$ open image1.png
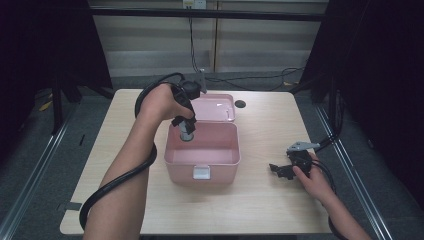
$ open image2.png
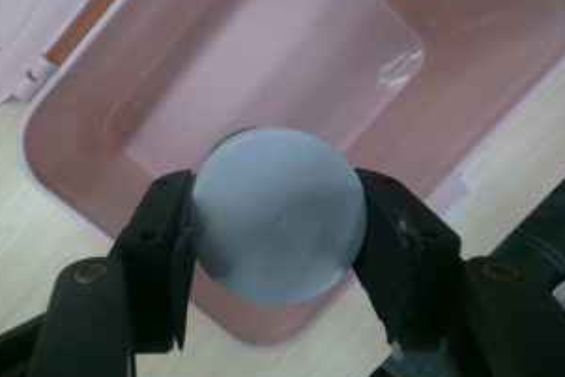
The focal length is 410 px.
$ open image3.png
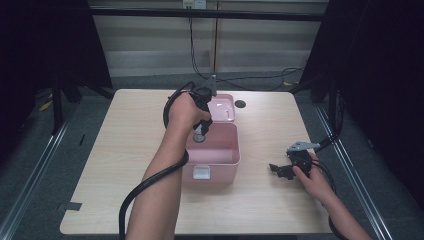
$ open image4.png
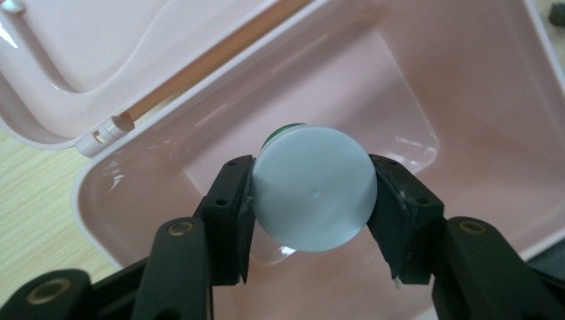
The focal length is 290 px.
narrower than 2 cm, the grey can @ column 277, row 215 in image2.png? No
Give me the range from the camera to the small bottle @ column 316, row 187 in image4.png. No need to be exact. About 8 cm from the camera.
